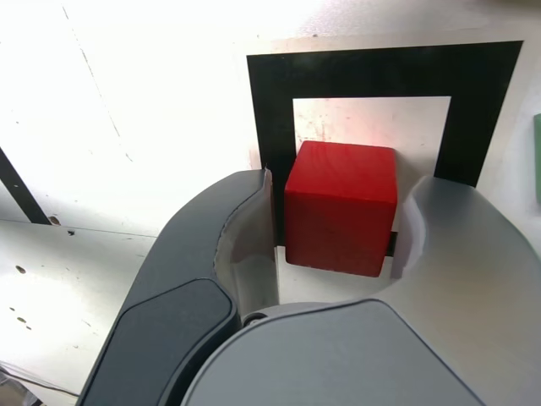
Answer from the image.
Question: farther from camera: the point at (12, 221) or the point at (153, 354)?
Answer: The point at (12, 221).

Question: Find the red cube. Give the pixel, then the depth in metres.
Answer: (340, 207), 0.119 metres

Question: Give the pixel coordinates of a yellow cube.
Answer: Not found.

